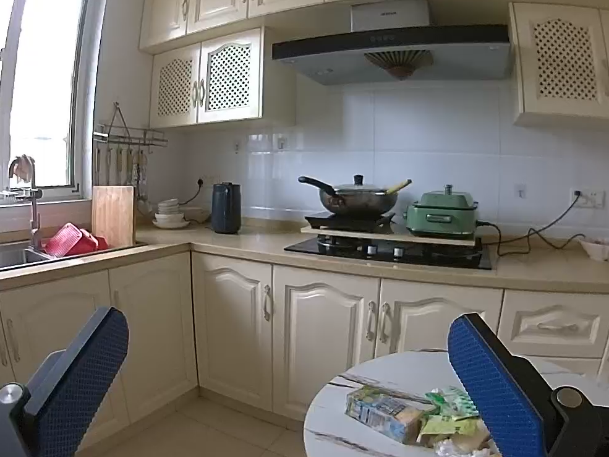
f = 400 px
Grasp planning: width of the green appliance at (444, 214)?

0.17 metres

